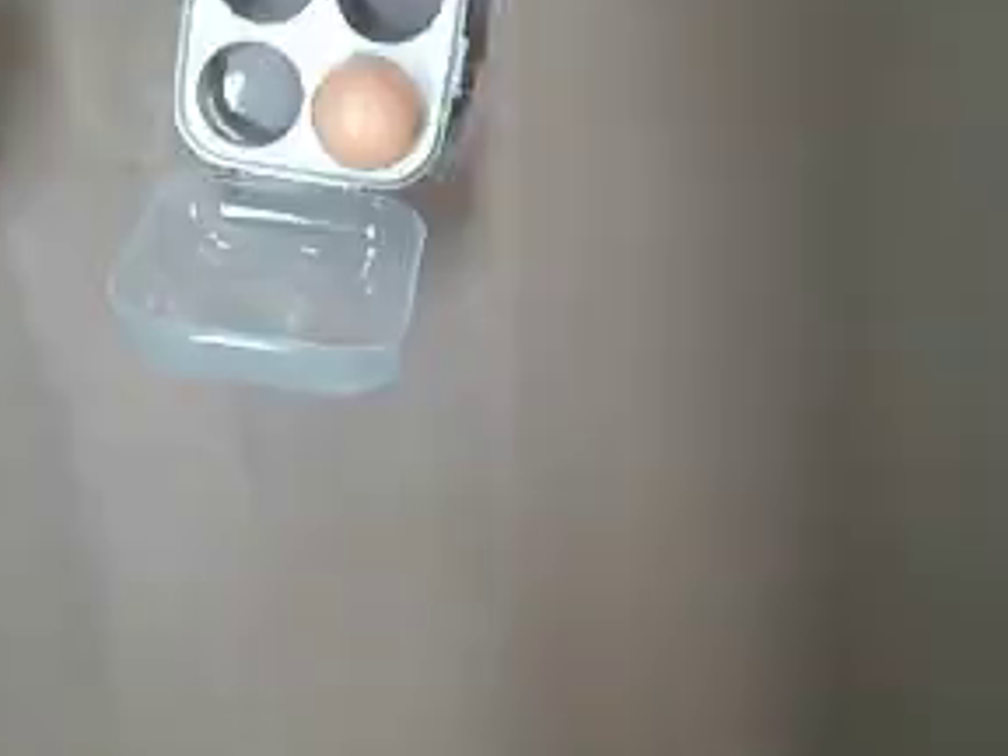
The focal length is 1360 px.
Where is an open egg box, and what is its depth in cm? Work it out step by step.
Location: (323, 36)
Edges: (177, 115), (426, 174)
Apparent size = √((426 − 177)² + (174 − 115)²) = 256 px
Real size ≈ 9.7 cm
Distance from the camera = focal length × real size ÷ apparent size = 1360 × 9.7 ÷ 256 = 51.5 cm
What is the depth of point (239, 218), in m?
0.514
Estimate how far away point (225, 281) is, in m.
0.461
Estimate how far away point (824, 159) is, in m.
0.543
